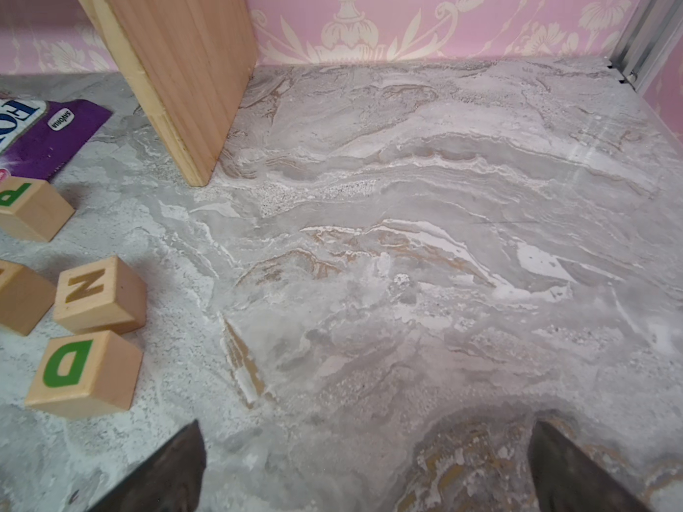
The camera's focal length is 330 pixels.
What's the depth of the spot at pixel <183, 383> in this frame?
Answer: around 18.2 cm
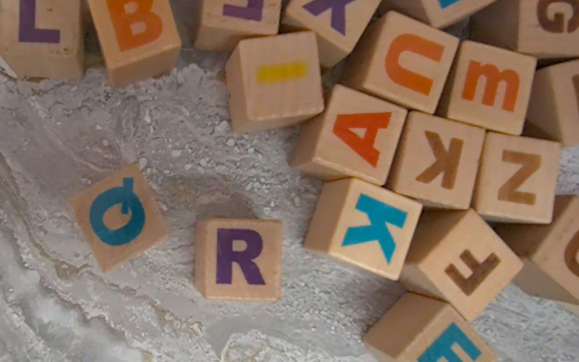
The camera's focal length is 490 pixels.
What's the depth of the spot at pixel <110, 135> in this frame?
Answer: around 20.4 cm
